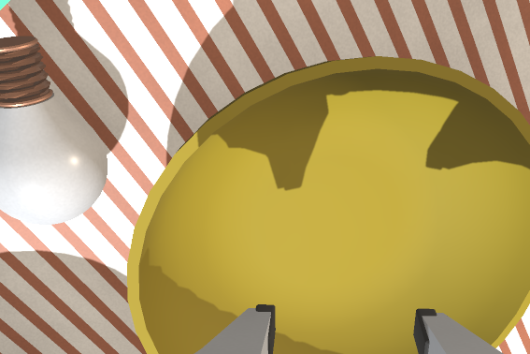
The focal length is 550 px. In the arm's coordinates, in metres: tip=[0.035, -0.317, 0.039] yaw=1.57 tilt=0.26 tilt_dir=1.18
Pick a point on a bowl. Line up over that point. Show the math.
Bowl: pixel (345, 231)
Where the gripper would land: (308, 237)
Offset right in the picture ≈ 0.013 m
Offset up in the picture ≈ 0.001 m
Picture right, in the arm's axes = (cos(yaw), sin(yaw)) = (cos(1.57), sin(1.57)) = (0.001, 1.000)
Picture up, in the arm's axes = (-sin(yaw), cos(yaw)) = (-1.000, 0.001)
Move = offset right · picture right + offset up · picture up = 0.013 · (0.001, 1.000) + 0.001 · (-1.000, 0.001) = (-0.001, 0.013) m
New position = tip + move = (0.035, -0.317) + (-0.001, 0.013) = (0.034, -0.304) m
Length of the move = √((-0.001)² + 0.013²) = 0.013 m
Lined up to begin with (within 0.02 m)? 0.013 < 0.02, so yes
